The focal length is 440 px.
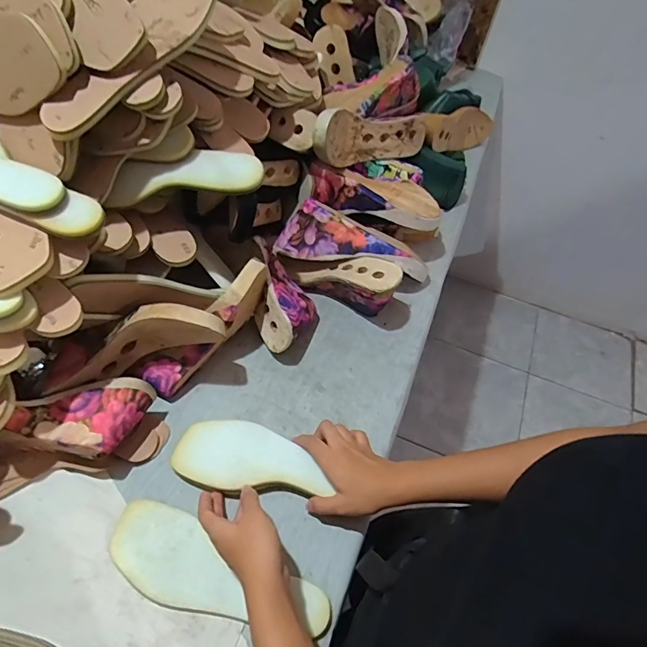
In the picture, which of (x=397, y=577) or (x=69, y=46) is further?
(x=69, y=46)

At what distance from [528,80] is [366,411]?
40.73 inches

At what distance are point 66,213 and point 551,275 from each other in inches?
67.54

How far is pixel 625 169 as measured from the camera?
1354mm

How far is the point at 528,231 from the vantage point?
1615 mm

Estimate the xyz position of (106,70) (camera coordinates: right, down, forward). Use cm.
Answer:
(-22.2, -25.9, 44.9)

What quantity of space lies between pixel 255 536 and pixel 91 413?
23.9cm

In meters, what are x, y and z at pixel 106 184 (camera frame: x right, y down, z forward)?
(-0.254, -0.163, 0.516)

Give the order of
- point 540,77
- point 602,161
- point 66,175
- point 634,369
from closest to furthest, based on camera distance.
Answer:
point 66,175 → point 540,77 → point 602,161 → point 634,369

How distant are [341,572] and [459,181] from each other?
26.23 inches

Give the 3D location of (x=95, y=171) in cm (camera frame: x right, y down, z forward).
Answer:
(-26.4, -17.7, 50.9)

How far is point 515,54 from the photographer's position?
106.3 centimetres

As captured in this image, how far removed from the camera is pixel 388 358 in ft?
2.12

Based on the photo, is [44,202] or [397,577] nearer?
[397,577]

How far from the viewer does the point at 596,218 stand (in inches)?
60.44

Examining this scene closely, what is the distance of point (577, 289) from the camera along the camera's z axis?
1716 millimetres

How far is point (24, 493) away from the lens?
1.663 ft

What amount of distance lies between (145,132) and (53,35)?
0.11 meters

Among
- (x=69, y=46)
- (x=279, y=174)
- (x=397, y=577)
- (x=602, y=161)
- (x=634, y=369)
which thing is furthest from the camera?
(x=634, y=369)

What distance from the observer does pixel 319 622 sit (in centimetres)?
45.0

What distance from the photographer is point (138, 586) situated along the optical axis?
18.10 inches

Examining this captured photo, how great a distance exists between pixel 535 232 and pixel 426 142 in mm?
1032

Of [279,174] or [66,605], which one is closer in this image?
[66,605]
